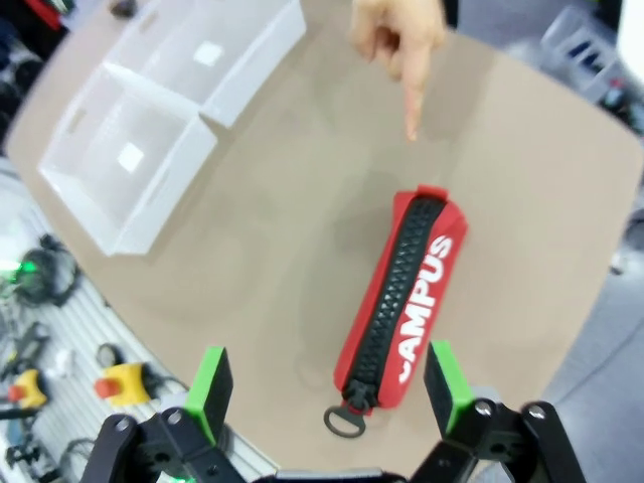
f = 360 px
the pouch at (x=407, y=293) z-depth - 11 in.
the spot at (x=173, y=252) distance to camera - 18 in.
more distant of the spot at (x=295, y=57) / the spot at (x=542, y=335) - The spot at (x=295, y=57).
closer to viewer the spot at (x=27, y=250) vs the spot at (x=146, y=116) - The spot at (x=146, y=116).
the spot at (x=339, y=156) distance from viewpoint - 17 in.
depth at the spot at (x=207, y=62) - 20 in.
